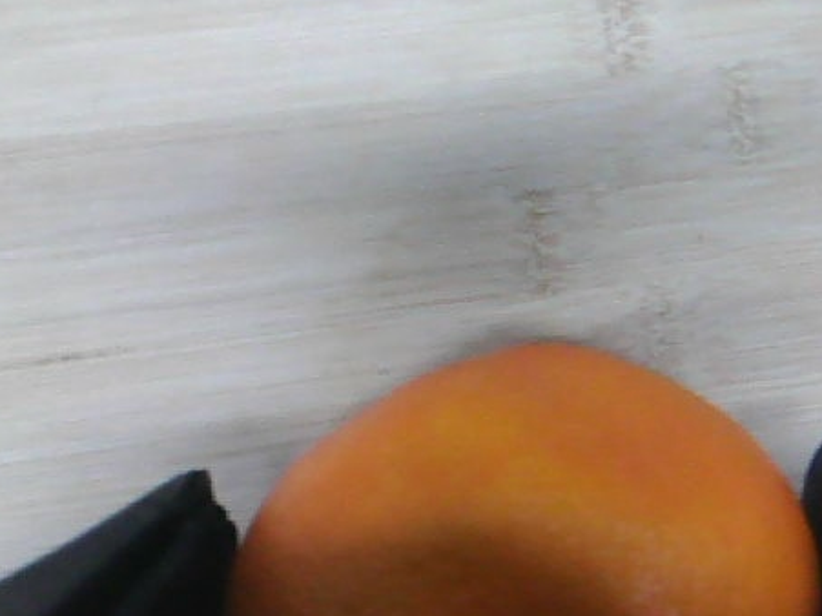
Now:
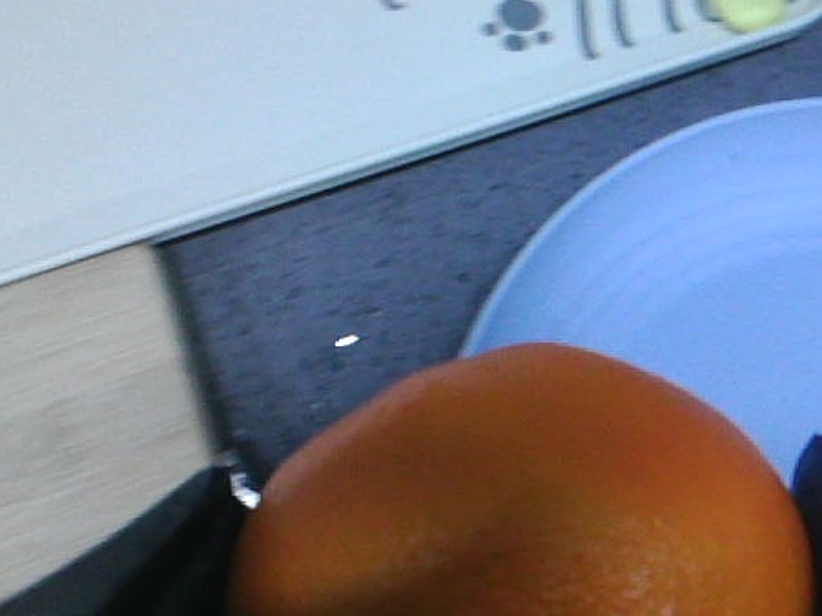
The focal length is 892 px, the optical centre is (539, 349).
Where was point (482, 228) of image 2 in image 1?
out of view
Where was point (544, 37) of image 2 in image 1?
out of view
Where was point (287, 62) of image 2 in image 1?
out of view
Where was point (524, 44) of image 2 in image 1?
out of view
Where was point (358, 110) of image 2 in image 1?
out of view
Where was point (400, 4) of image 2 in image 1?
out of view
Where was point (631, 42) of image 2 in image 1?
out of view
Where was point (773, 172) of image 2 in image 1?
out of view
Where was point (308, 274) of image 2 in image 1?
out of view
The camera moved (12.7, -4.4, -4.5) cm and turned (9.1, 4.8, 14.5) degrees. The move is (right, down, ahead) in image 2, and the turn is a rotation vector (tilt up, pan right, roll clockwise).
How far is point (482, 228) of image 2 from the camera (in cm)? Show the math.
Same point in image 1: out of view, so can't triangulate
Depth by eye ≈ 25.9 cm
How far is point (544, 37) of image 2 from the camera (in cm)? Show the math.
Same point in image 1: out of view, so can't triangulate
Depth by eye ≈ 27.7 cm
